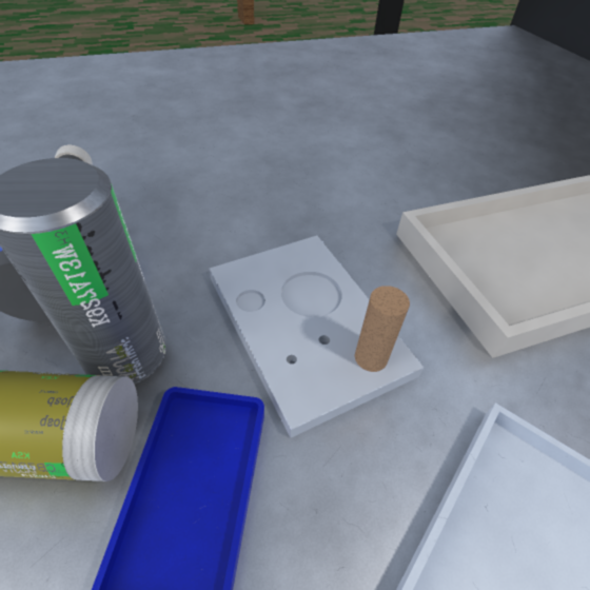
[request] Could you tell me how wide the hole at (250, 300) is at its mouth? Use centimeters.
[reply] roughly 2.1 centimeters
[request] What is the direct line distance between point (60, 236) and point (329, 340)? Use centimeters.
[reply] roughly 17.3 centimeters
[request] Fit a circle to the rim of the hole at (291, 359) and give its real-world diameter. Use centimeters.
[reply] roughly 0.7 centimeters
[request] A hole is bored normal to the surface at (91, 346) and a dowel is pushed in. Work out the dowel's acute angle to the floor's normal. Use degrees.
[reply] roughly 90°
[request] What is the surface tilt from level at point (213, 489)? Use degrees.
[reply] roughly 0°
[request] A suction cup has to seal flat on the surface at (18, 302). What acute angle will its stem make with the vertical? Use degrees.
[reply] roughly 90°
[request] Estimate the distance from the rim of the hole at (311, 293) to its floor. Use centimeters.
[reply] roughly 0.4 centimeters
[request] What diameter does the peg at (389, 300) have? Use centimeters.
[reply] roughly 2.2 centimeters
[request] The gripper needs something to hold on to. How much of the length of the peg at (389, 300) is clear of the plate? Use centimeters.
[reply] roughly 5.8 centimeters
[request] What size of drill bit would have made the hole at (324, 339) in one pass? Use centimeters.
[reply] roughly 0.8 centimeters
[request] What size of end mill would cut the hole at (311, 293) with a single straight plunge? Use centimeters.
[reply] roughly 4.6 centimeters
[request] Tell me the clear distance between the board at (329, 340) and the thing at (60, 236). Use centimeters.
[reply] roughly 4.8 centimeters
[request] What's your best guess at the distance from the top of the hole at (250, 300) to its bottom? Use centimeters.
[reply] roughly 0.3 centimeters
